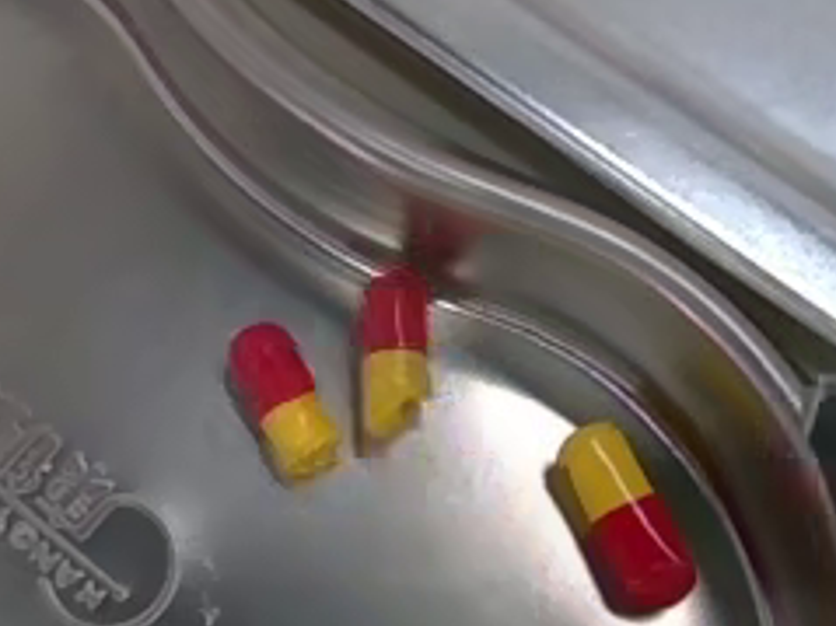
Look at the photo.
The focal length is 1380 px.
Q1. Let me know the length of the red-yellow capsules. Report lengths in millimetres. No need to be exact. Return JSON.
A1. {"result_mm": 20}

